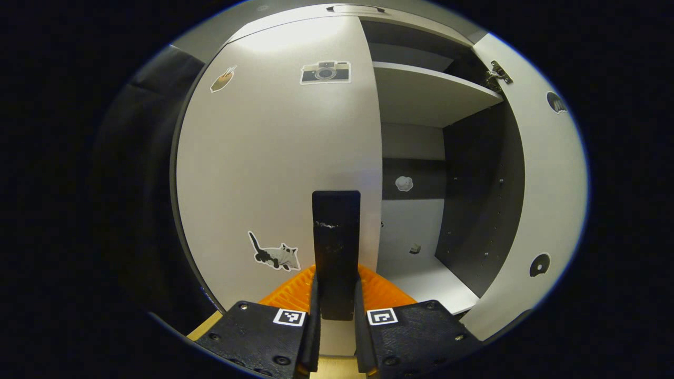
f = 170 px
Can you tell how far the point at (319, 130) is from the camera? Close to 13.0 centimetres.
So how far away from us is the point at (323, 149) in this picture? The depth is 13.1 centimetres.
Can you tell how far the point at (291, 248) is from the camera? Roughly 14.4 centimetres from the viewpoint.
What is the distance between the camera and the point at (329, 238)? It's about 10.4 centimetres away.
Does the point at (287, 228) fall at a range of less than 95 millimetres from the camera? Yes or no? No.
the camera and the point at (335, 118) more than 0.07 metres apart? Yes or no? Yes.
